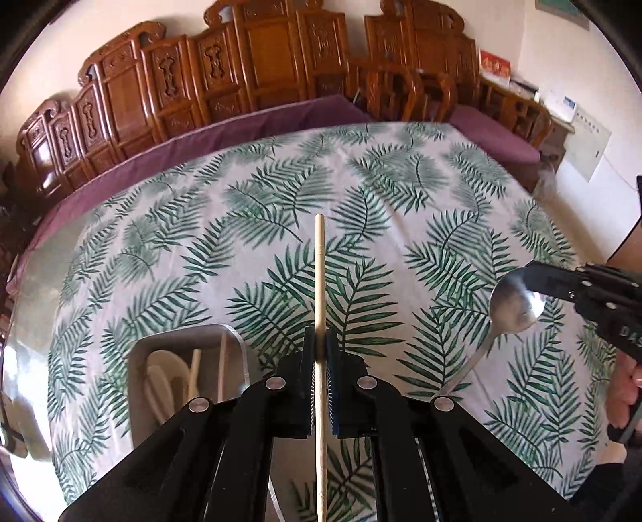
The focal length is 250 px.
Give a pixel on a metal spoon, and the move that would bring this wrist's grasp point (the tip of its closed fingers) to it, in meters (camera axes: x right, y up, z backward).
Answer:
(516,301), offset (0.134, 0.015, 0.001)

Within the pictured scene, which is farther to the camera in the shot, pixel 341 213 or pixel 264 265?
pixel 341 213

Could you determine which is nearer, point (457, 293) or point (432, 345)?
point (432, 345)

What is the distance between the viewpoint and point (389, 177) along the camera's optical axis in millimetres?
367

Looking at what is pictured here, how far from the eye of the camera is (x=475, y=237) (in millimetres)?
292

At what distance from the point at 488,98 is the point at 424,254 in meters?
1.383

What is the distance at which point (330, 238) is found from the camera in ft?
0.977

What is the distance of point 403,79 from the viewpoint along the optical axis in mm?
547

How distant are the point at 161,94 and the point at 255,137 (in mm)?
594

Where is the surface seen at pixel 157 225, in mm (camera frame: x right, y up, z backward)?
(-267, 78, -336)

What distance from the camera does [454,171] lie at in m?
0.382

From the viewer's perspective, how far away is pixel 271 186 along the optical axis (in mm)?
364

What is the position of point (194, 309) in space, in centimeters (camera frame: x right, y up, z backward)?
(-14.3, -4.1, -25.1)

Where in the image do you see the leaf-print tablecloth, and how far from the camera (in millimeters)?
(361, 209), 324 millimeters

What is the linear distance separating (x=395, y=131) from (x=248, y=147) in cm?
32.3

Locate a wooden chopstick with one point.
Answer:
[319, 273]

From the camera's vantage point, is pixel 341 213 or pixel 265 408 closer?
pixel 265 408

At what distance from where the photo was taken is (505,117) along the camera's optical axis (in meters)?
0.815

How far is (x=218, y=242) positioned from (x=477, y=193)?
417 mm

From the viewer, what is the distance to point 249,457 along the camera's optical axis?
4.8 cm

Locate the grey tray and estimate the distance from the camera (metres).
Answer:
(180, 335), 0.183 metres
